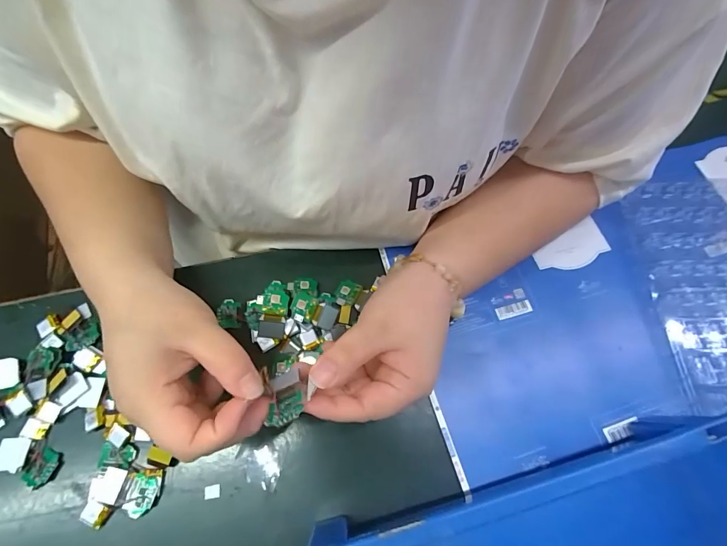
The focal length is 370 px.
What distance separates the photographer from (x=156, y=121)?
8.89 inches

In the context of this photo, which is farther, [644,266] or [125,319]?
[644,266]

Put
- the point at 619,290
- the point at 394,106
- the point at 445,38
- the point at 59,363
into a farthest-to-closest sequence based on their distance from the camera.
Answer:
the point at 619,290 → the point at 59,363 → the point at 394,106 → the point at 445,38

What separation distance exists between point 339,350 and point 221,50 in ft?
0.584

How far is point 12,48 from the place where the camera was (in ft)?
0.754

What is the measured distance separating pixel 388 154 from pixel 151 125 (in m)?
0.146

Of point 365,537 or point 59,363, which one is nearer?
point 365,537

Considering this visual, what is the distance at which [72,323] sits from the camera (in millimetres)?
310

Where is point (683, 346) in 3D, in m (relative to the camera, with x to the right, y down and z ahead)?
(0.273, 0.063, 0.318)

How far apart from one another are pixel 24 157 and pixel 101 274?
0.472ft

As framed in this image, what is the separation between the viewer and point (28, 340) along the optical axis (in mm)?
302

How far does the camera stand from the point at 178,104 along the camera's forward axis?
21.4 centimetres

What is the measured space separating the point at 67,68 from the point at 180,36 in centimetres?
9.4

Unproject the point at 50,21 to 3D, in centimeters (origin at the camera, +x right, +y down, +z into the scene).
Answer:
(-17.3, -13.9, 20.7)

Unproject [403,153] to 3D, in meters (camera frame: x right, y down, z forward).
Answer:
(0.024, -0.071, 0.222)

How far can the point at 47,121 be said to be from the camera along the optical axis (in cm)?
27.2

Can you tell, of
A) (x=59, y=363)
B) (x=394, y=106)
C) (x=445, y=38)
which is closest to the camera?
(x=445, y=38)

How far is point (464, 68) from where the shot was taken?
0.633ft

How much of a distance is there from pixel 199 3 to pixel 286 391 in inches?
8.55

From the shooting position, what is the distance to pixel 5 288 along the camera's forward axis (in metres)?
0.475

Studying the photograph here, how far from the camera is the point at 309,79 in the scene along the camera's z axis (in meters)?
0.221

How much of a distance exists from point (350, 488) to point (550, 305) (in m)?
0.230

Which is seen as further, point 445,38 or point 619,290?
point 619,290
